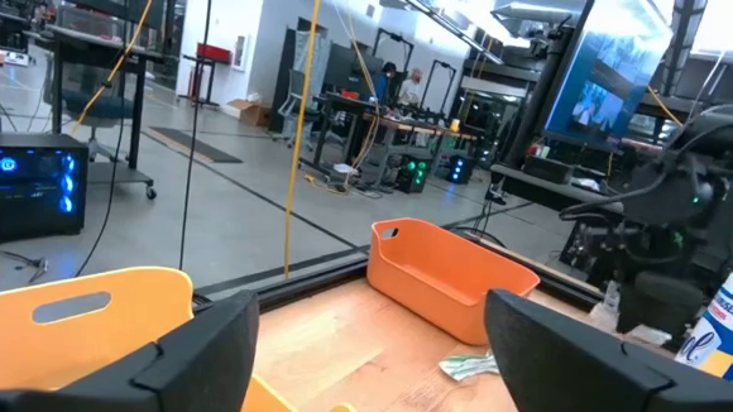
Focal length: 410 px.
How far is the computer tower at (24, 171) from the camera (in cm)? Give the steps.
Physical span ≈ 47.1 cm
Edges: (21, 132), (29, 237)
Span in pixels = √((29 − 21)² + (237 − 132)²) = 105 px
Depth = focal length × physical span / span in pixels = 410 × 47.1 / 105 = 183.9 cm
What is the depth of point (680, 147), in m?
0.461
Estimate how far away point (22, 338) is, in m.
0.242
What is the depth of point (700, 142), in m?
0.450
